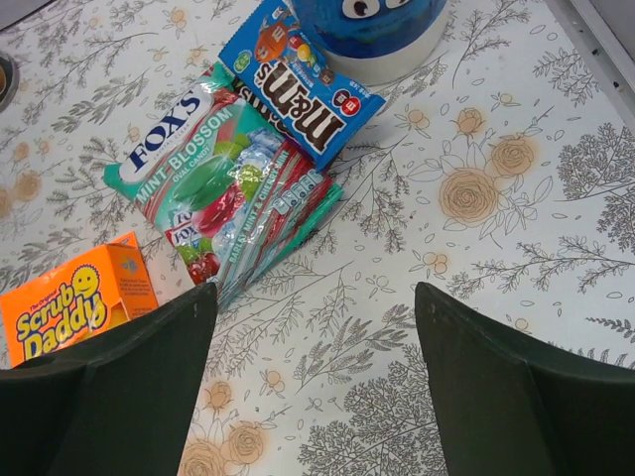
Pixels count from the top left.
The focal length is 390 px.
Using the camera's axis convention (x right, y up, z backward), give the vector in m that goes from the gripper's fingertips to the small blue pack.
(0.004, 0.116, -0.123)
